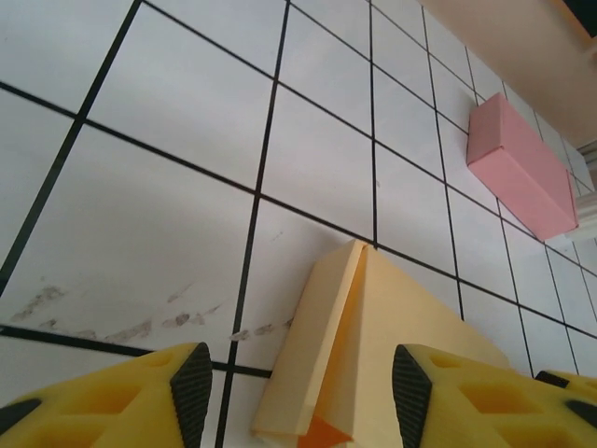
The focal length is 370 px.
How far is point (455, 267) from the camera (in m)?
0.324
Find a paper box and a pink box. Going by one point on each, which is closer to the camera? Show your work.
Paper box: at (328, 397), depth ≈ 15.5 cm
Pink box: at (508, 158), depth ≈ 38.4 cm
Compare the depths: 15.5 < 38.4
Answer: paper box
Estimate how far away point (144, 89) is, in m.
0.205
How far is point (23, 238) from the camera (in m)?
0.148
